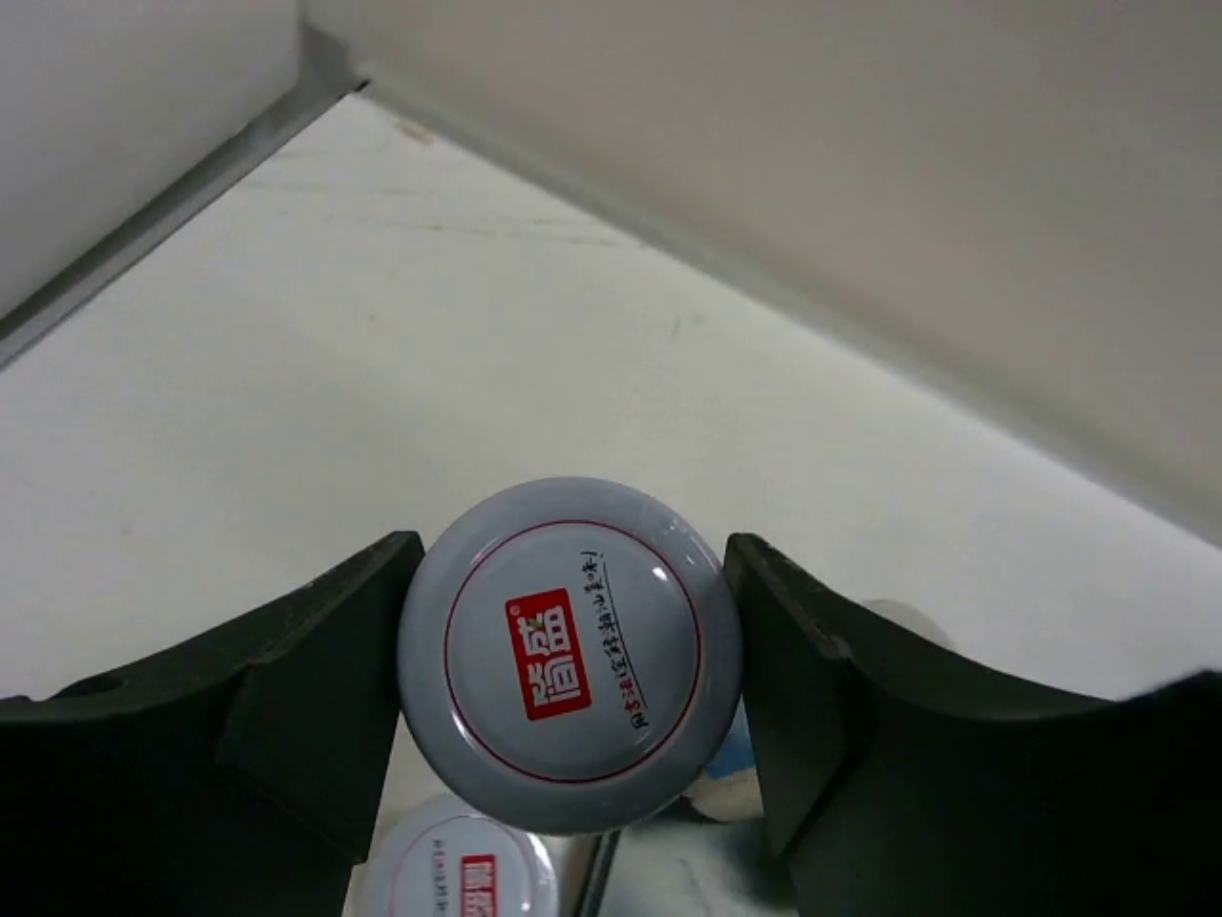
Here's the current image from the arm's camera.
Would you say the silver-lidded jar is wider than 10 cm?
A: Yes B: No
B
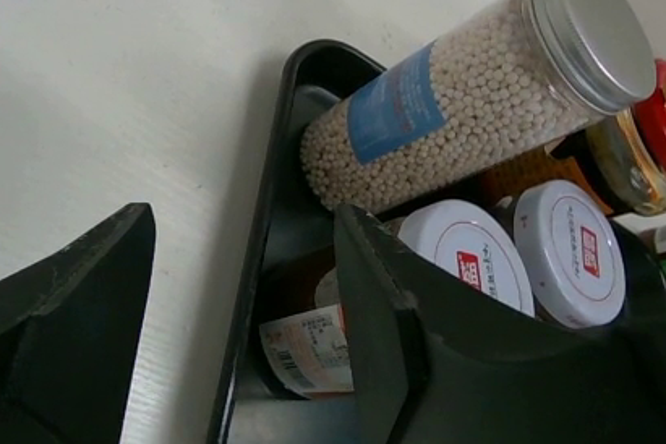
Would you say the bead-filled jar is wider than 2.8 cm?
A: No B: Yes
B
